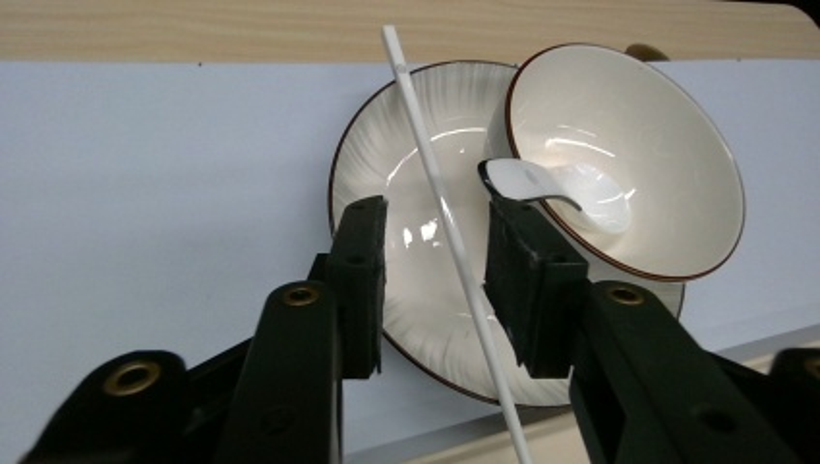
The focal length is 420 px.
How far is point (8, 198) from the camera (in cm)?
18.2
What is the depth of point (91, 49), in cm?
24.4
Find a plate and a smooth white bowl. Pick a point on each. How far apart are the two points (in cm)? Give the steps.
Plate: pixel (459, 86), depth ≈ 23.6 cm
Smooth white bowl: pixel (592, 111), depth ≈ 21.6 cm
Gap in the image plane ≈ 7.0 cm
Depth gap = 23.6 − 21.6 = 2.0 cm
Total distance = √(gap in the image plane² + depth gap²) = √(7.0² + 2.0²) = 7.3 cm
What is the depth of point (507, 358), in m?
0.192
